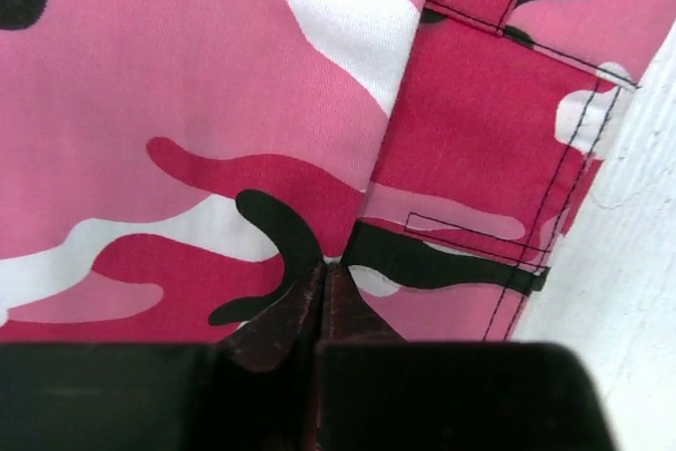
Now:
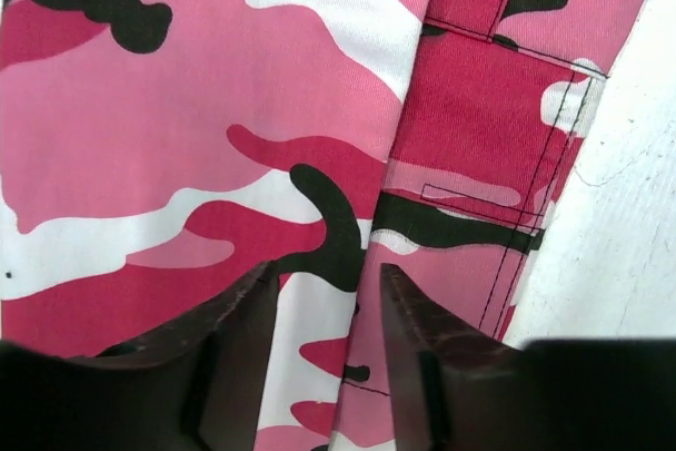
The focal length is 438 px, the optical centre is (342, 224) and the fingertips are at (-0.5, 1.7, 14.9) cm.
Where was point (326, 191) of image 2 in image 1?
[285, 222]
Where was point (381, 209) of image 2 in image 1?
[355, 243]
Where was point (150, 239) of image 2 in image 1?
[42, 288]
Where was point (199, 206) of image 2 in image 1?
[112, 242]
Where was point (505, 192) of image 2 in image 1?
[506, 223]
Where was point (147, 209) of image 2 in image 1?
[35, 249]
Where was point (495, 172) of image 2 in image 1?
[495, 198]
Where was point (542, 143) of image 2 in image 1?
[553, 164]
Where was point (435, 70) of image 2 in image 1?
[429, 69]
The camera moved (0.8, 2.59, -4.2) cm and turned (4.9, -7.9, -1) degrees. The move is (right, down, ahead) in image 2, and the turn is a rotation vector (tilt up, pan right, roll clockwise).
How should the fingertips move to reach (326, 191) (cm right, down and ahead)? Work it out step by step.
Match in image 1: (285, 222)
Lens distortion: small
With the camera's turn undone = (285, 222) rotated by (-4.9, 7.9, 1) degrees = (345, 259)
Shift in y = 259 - 191 = 68 px
Pixels from centre = 259 - 224 = 35 px
Depth = (focal length · move down - pixels from centre · move ahead) / shift = (438 · 2.59 - 35 · (-4.2)) / 68 = (1134.42 - (-147)) / 68 = 1281.42 / 68 = 18.8 cm
Right of the camera = (x - centre x) · depth / focal length = (326 - 342) · 18.8 / 438 = -0.7 cm
Down from the camera = (y - centre y) · depth / focal length = (191 - 224) · 18.8 / 438 = -1.4 cm
Offset = (right, down, depth) - fingertips = (-0.7, -1.4, 18.8) - (-0.5, 1.7, 14.9) = (-0.2, -3.1, 3.9) cm
Between the fingers? no
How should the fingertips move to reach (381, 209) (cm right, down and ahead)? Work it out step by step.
Match in image 1: (355, 243)
Lens distortion: small
With the camera's turn undone = (355, 243) rotated by (-4.9, 7.9, 1) degrees = (416, 282)
Shift in y = 282 - 209 = 73 px
Pixels from centre = 282 - 224 = 58 px
Depth = (focal length · move down - pixels from centre · move ahead) / shift = (438 · 2.59 - 58 · (-4.2)) / 73 = (1134.42 - (-243.6)) / 73 = 1378.02 / 73 = 18.9 cm
Right of the camera = (x - centre x) · depth / focal length = (381 - 342) · 18.9 / 438 = 1.7 cm
Down from the camera = (y - centre y) · depth / focal length = (209 - 224) · 18.9 / 438 = -0.6 cm
Offset = (right, down, depth) - fingertips = (1.7, -0.6, 18.9) - (-0.5, 1.7, 14.9) = (2.2, -2.3, 4.0) cm
Between the fingers? no
